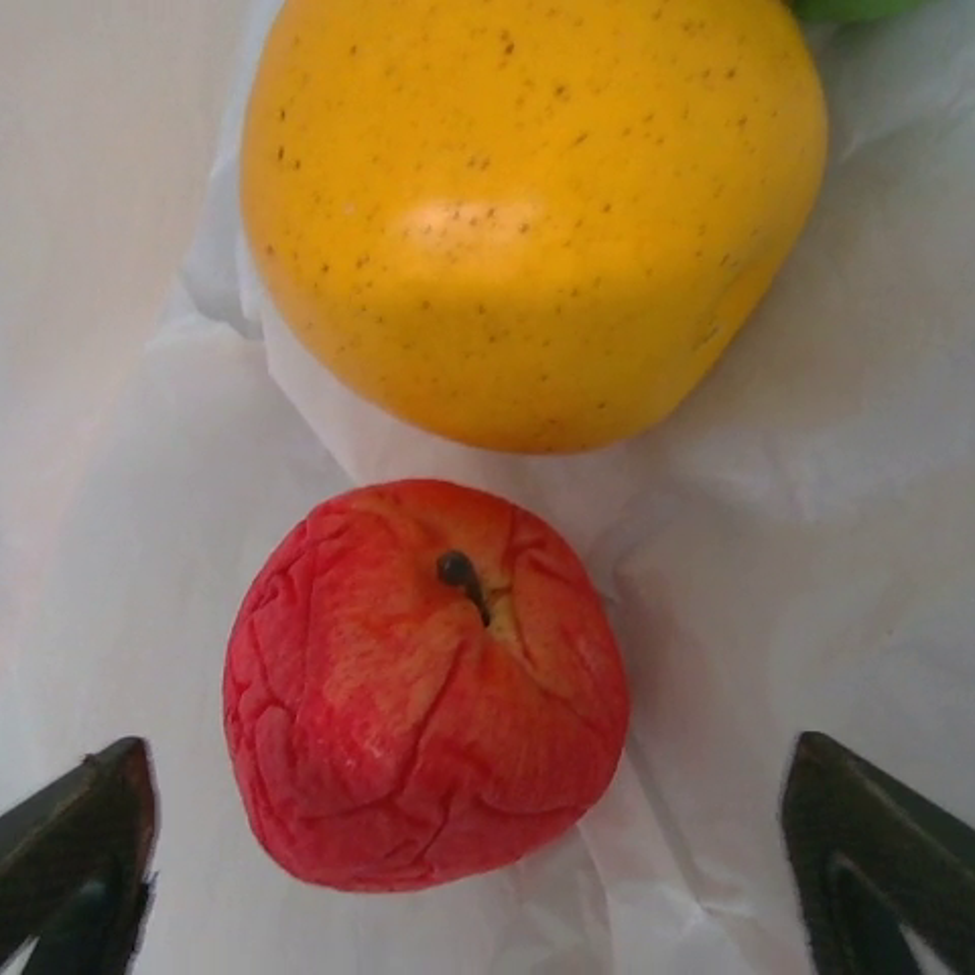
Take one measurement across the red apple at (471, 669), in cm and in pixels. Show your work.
Physical span ≈ 6.1 cm
Endpoints: (223, 727), (613, 637)
Apparent span = √((613 - 223)² + (727 - 637)²) = 400 px
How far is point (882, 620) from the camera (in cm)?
11.1
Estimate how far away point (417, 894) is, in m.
0.162
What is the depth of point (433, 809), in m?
0.098
